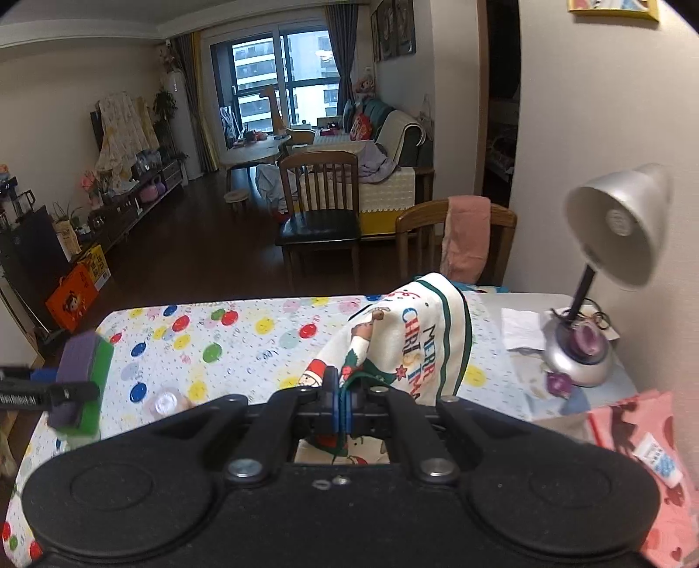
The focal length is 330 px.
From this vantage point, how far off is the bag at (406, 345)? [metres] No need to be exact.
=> ~0.14 metres.
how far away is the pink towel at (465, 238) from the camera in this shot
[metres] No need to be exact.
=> ~1.08 metres.
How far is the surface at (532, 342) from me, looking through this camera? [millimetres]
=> ~563 millimetres.
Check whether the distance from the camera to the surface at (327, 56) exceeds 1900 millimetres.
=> Yep.
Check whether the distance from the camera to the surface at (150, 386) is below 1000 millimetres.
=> Yep.
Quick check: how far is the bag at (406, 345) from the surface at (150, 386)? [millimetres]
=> ~620 millimetres.
